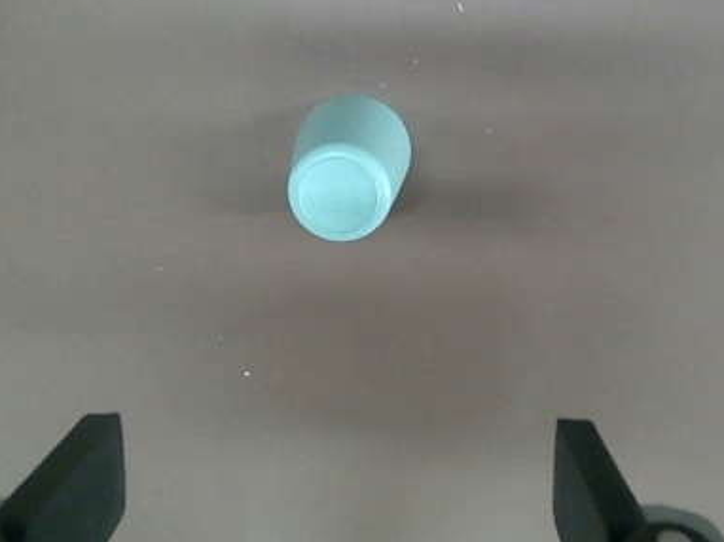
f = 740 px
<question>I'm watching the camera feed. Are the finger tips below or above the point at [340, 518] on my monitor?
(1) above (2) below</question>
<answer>(1)</answer>
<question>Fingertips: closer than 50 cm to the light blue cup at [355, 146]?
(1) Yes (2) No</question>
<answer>(1)</answer>
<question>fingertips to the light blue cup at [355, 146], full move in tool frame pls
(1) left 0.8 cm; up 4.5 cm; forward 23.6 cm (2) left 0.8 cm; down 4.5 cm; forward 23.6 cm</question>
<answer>(1)</answer>
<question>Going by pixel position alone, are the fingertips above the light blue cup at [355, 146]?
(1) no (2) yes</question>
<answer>(1)</answer>
